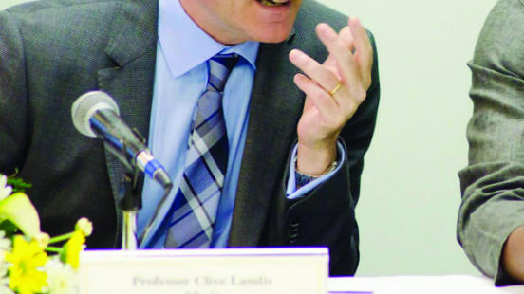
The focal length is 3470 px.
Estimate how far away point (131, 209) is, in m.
4.761
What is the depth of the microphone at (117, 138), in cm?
479.5
